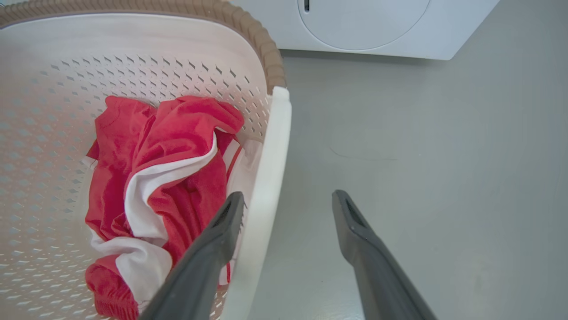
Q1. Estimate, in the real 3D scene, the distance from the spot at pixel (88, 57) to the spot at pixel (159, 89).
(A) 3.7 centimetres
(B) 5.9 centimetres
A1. B

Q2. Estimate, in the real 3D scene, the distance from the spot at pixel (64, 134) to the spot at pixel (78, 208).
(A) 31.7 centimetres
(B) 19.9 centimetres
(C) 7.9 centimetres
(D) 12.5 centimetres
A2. C

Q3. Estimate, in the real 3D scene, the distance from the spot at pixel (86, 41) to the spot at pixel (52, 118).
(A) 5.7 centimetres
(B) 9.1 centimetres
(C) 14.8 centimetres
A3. B

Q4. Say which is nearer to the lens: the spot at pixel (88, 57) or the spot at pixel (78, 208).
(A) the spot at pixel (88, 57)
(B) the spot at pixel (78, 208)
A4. A

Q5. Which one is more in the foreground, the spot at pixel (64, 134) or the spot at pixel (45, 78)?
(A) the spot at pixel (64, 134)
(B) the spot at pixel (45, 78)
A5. B

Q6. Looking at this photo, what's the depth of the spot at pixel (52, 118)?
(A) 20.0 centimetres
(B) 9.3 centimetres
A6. A

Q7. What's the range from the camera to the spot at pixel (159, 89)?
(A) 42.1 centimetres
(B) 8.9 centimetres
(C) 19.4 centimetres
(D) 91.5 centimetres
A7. C

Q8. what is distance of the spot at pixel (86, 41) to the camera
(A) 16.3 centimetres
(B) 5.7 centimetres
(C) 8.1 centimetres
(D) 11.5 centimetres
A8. A

